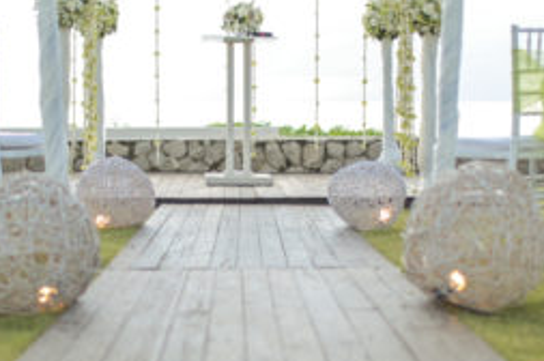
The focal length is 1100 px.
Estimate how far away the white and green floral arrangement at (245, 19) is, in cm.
885.9
